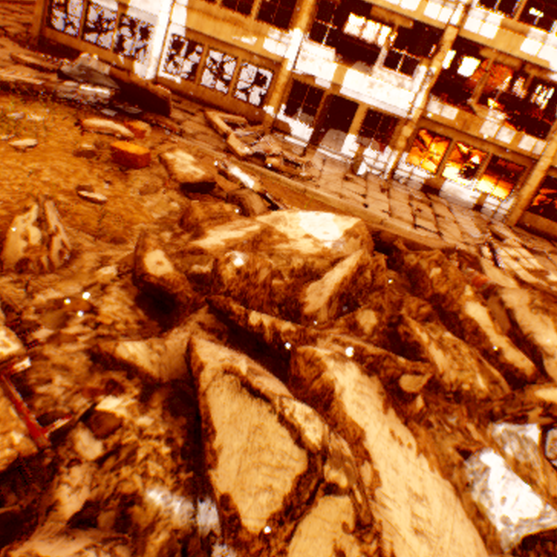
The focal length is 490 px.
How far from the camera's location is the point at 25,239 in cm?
586

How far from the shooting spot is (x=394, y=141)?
17.9 meters

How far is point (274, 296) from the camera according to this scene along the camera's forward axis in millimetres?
6546

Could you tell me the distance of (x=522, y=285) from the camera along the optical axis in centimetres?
1412

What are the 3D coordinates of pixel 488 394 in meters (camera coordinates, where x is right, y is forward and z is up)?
(2.56, 6.26, -1.34)

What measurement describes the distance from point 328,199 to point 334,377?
1031cm

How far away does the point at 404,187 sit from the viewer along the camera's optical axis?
18.3 meters

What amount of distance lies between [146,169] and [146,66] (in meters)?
10.6

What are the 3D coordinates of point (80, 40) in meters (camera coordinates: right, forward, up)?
(-7.85, 18.12, 9.45)

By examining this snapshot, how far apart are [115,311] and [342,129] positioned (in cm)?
1869

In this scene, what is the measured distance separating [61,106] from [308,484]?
11.3 metres

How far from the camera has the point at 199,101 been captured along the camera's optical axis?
18490 mm

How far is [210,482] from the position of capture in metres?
3.88

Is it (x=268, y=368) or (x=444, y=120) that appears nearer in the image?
(x=268, y=368)

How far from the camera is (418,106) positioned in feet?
55.4

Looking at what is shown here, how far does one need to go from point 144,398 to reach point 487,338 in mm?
4914

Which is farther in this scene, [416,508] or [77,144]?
[77,144]

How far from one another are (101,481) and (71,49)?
63.3ft

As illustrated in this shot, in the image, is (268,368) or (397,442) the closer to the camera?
(397,442)

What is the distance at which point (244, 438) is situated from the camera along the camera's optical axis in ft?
12.2

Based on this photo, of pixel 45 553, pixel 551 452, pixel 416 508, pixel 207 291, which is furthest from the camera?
pixel 551 452

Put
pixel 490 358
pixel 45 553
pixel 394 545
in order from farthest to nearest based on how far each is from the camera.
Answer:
pixel 490 358 > pixel 394 545 > pixel 45 553

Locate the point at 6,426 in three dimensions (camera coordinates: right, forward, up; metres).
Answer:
(-1.82, 3.54, -0.95)
